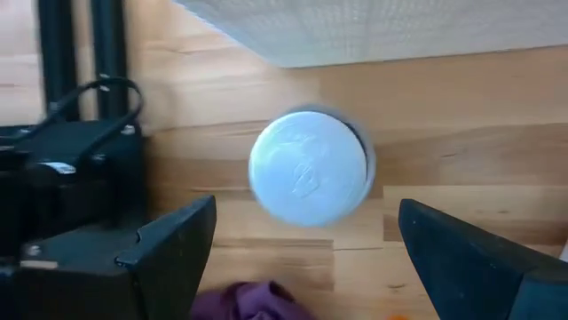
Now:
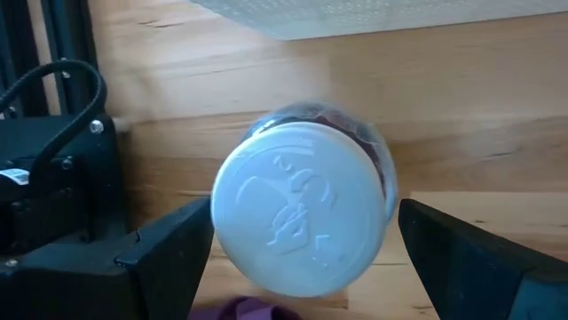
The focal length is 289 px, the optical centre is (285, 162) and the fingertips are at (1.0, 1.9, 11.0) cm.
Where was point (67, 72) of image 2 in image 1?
[106, 87]
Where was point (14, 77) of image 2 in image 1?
[61, 90]
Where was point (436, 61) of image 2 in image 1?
[402, 85]
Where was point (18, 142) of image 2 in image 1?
[59, 142]
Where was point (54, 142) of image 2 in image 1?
[96, 141]
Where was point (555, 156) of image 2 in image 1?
[498, 155]
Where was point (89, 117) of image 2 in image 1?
[127, 120]
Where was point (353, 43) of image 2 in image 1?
[338, 71]
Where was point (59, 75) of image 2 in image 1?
[100, 88]
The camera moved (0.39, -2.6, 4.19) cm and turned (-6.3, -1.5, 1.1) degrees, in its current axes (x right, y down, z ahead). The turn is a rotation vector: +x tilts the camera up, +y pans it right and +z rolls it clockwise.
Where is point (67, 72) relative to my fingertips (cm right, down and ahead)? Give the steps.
Match in image 1: (106, 87)
Lens distortion: small
Without the rotation = (106, 87) rotated by (6.3, 1.5, -1.1) degrees = (109, 57)
Disparity in x = 109 - 67 = 42 px
Pixels from centre = 109 - 285 = -176 px
Depth = (focal length * move right - pixels from centre * move ahead) / disparity = (289 * 0.39 - (-176) * 4.19) / 42 = (112.71 - (-737.44)) / 42 = 850.15 / 42 = 20.2 cm
Right of the camera: about -15.5 cm
Down from the camera: about -6.4 cm
From the fingertips = (right, down, depth) - fingertips = (-15.5, -6.4, 20.2) - (1.0, 1.9, 11.0) = (-16.5, -8.3, 9.2) cm
Is that point where the fingertips would close? no
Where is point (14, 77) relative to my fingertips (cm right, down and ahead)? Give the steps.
Match in image 1: (61, 90)
Lens distortion: small
Without the rotation = (61, 90) rotated by (6.3, 1.5, -1.1) degrees = (64, 61)
Disparity in x = 64 - 14 = 50 px
Pixels from centre = 64 - 285 = -221 px
Depth = (focal length * move right - pixels from centre * move ahead) / disparity = (289 * 0.39 - (-221) * 4.19) / 50 = (112.71 - (-925.99)) / 50 = 1038.7 / 50 = 20.8 cm
Right of the camera: about -19.8 cm
Down from the camera: about -6.2 cm
From the fingertips = (right, down, depth) - fingertips = (-19.8, -6.2, 20.8) - (1.0, 1.9, 11.0) = (-20.8, -8.1, 9.8) cm
Is that point where the fingertips would close? no
